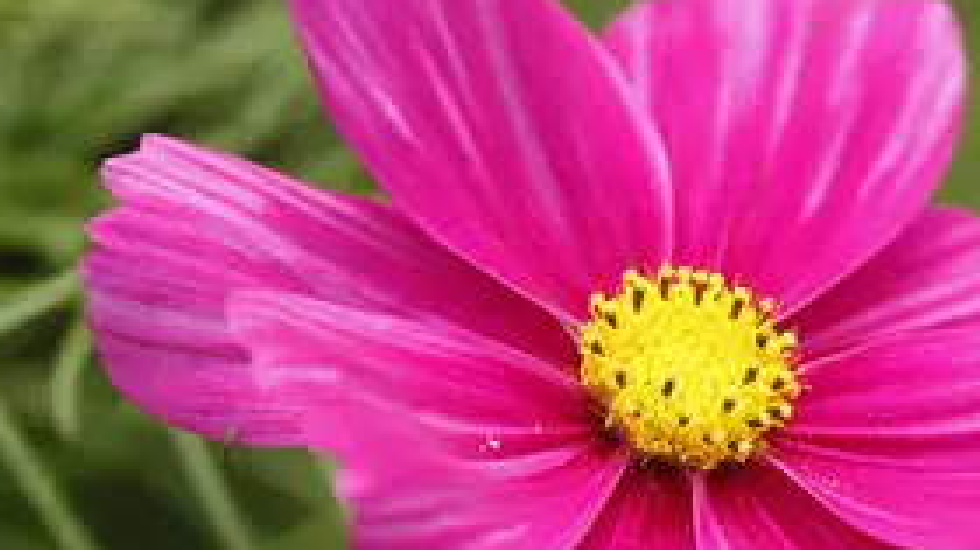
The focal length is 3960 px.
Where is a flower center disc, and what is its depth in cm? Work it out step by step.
Location: (687, 366)
Edge pixels: (593, 317), (789, 418)
Apparent size = √((789 - 593)² + (418 - 317)²) = 220 px
Real size ≈ 1.4 cm
Distance from the camera = focal length · real size / apparent size = 3960 · 1.4 / 220 = 25.2 cm
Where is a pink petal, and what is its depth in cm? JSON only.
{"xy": [477, 89], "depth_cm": 25.0}
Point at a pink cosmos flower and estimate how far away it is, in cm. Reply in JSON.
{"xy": [642, 359], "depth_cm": 25.0}
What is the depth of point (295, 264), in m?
0.24
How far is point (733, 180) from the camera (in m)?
0.26
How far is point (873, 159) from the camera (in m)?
0.26
